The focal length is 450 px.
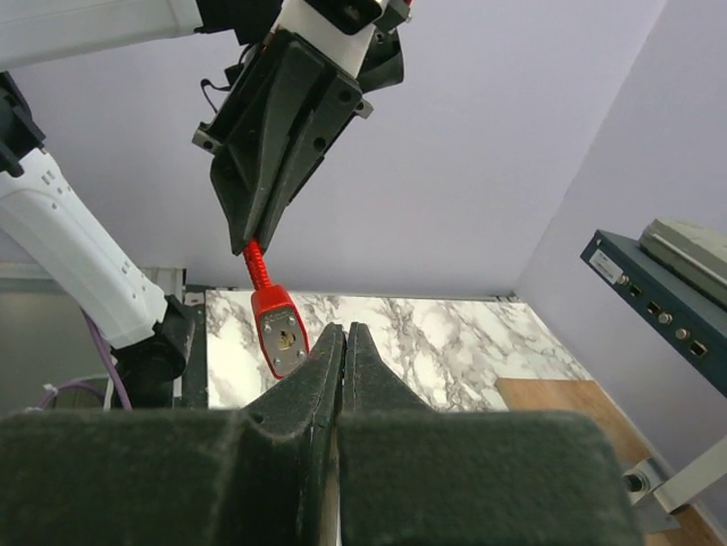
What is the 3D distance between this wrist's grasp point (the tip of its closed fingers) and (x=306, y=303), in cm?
67.2

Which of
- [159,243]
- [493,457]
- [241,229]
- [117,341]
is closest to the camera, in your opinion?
[493,457]

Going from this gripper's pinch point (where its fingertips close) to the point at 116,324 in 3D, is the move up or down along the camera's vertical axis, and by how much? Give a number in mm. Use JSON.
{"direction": "down", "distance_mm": 30}

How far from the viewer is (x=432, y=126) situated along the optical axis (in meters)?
0.770

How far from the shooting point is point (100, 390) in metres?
0.552

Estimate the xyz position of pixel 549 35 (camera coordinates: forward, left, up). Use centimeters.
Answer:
(73.5, -30.4, 39.9)

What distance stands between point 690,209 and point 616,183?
0.495 feet

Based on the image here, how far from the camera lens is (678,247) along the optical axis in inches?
20.28

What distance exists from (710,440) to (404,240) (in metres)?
0.598

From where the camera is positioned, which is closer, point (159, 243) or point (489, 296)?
point (159, 243)

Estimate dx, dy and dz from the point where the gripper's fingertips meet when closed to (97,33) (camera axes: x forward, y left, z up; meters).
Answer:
(0.151, 0.177, 0.184)

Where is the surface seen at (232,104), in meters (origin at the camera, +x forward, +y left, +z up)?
(0.278, 0.084, 0.107)

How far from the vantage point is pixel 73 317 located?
2.080 ft

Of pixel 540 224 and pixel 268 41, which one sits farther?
pixel 540 224

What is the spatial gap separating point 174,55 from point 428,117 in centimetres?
40.1

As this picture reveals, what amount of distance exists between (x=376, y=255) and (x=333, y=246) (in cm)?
9.5

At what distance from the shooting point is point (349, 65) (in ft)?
0.872

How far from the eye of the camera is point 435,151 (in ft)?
2.630

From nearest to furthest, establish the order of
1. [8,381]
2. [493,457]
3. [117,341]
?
[493,457], [117,341], [8,381]

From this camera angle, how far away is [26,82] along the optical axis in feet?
1.860

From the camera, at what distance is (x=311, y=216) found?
0.805 metres

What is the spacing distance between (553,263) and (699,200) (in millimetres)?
315

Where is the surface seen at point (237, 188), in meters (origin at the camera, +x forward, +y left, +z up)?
(0.272, 0.079, 0.053)

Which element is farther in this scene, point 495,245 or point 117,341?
point 495,245

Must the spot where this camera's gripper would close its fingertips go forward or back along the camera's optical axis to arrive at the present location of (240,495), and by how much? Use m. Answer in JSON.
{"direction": "back", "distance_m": 0.112}

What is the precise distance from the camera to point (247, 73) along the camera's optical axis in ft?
0.878

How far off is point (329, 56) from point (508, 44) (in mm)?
584
